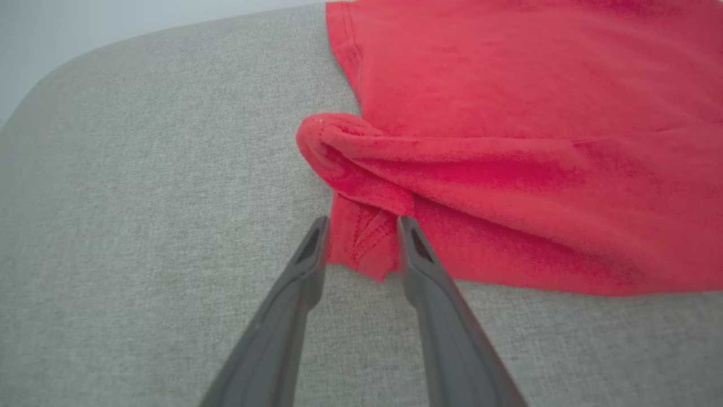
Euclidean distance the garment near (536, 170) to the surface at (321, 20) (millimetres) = 195
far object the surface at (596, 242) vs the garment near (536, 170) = garment near (536, 170)
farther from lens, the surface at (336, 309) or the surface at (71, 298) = surface at (71, 298)
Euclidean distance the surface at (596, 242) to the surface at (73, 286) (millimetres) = 248
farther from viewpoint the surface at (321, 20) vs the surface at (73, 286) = surface at (321, 20)
